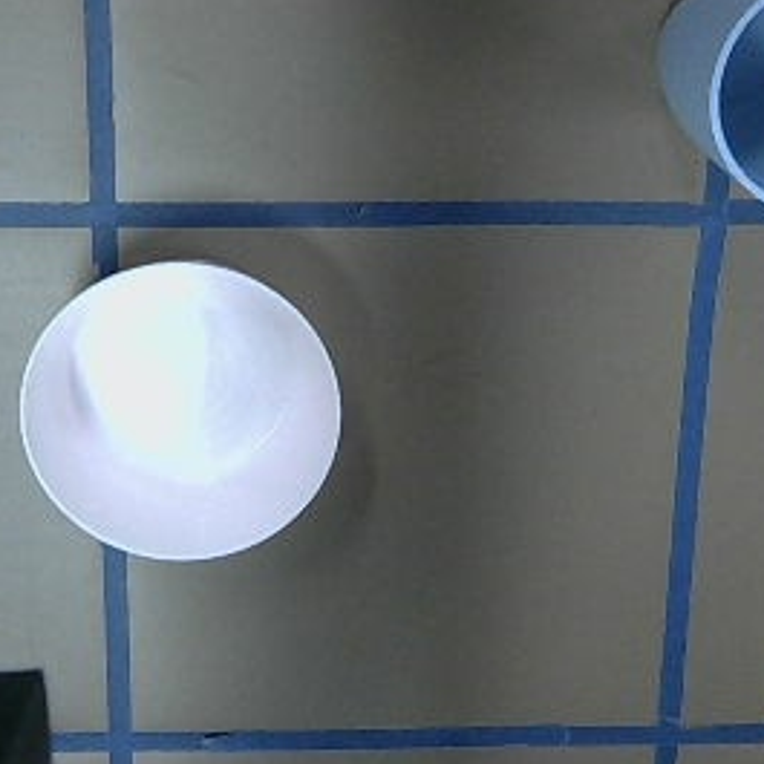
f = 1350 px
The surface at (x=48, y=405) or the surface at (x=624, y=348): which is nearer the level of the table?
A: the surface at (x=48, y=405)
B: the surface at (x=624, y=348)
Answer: B
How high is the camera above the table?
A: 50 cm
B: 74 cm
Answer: A
